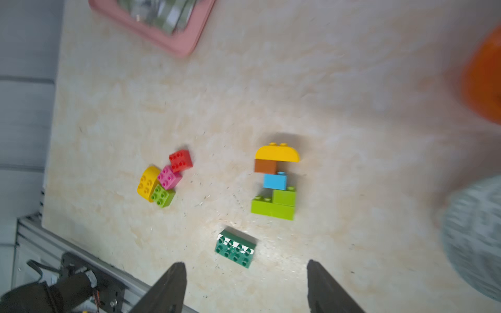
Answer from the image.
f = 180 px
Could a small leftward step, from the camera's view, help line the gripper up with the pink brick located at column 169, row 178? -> Yes.
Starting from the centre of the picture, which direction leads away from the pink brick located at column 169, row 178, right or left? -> Right.
